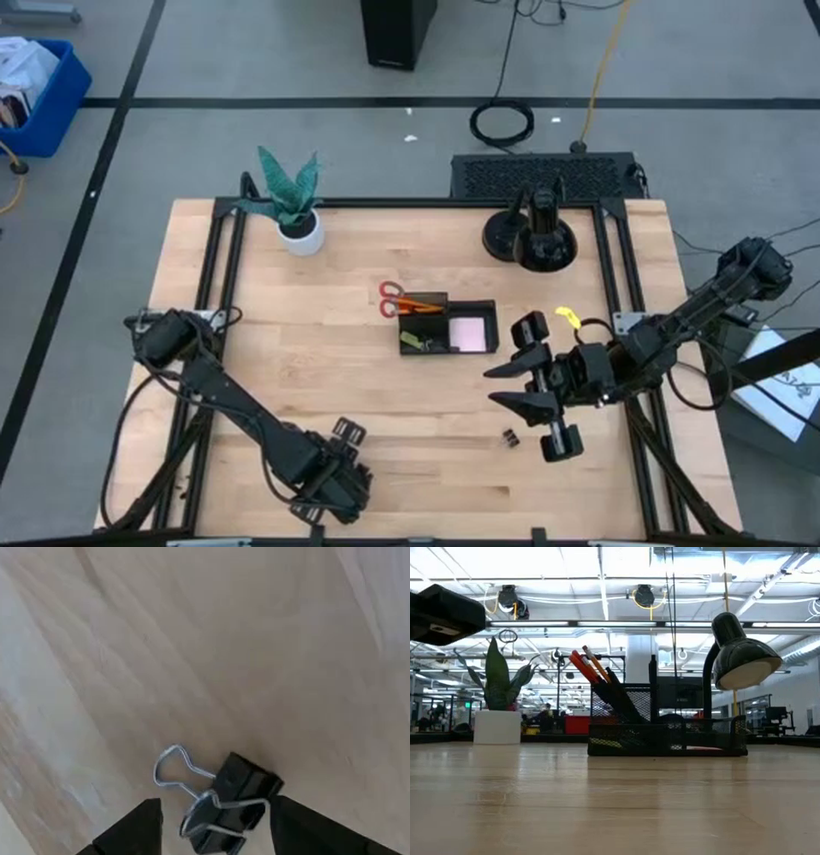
> What move do the gripper fingers need, in their own frame, to reach the small black binder clip near (x=231, y=809) in cm?
right by 0.7, down by 0.4, forward by 0.7
